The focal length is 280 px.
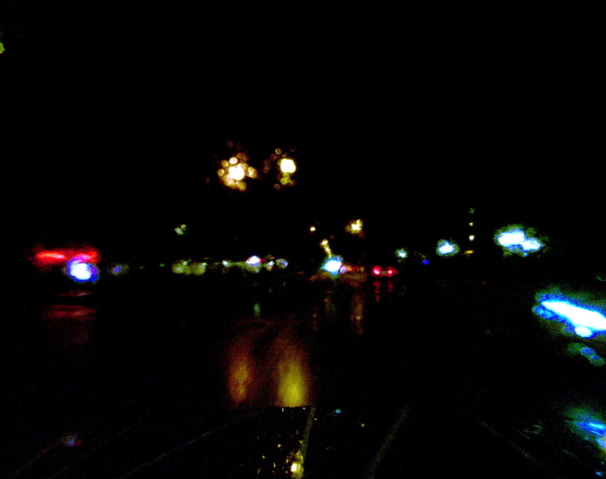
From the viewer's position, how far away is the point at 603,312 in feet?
12.0

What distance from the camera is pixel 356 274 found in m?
67.5

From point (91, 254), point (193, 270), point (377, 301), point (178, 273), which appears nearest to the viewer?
point (377, 301)

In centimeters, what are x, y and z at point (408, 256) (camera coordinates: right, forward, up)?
(2697, 7032, -417)

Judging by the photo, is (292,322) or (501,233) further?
(501,233)

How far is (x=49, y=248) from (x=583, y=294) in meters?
47.3

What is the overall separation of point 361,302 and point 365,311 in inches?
106

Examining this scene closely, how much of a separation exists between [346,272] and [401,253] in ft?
75.6

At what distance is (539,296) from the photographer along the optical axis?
4250 millimetres

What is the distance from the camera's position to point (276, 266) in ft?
183

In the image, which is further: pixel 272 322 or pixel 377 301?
pixel 377 301

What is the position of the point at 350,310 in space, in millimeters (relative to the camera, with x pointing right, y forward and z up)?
(1869, 10639, -2720)

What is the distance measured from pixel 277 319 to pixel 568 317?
23.4 ft

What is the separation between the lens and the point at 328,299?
14.3m

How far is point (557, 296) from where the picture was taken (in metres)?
4.15

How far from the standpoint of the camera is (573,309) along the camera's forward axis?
380 centimetres

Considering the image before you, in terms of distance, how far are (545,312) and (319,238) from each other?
149 feet

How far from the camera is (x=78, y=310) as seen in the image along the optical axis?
13.3 meters

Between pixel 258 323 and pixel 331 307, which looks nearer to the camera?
pixel 258 323

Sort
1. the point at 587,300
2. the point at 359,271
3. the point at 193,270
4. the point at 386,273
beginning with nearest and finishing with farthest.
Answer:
the point at 587,300 → the point at 386,273 → the point at 193,270 → the point at 359,271

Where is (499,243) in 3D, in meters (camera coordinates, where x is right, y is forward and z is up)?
(39.08, 54.41, -0.71)

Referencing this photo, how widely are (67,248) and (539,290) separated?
4620cm

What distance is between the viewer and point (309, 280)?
106 feet
